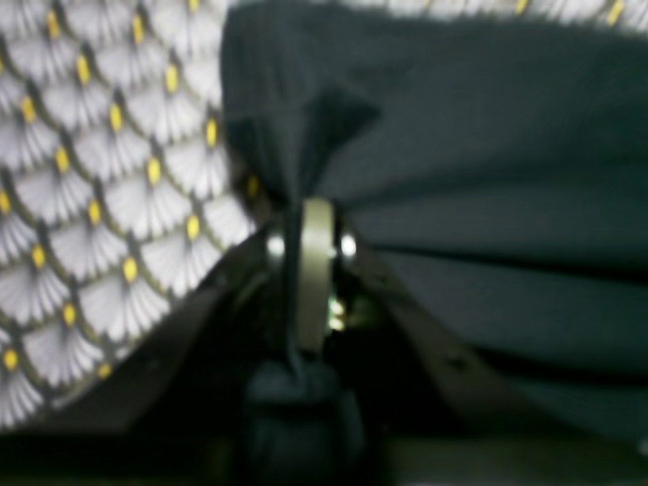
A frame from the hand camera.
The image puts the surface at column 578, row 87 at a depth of one hundred thirty-nine millimetres.
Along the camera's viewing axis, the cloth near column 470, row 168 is one hundred thirty-five millimetres out.
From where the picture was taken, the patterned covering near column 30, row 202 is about one hundred thirty-nine millimetres away.
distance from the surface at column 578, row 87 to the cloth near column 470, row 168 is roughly fifty millimetres
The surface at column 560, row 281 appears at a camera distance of one hundred twenty-eight millimetres.
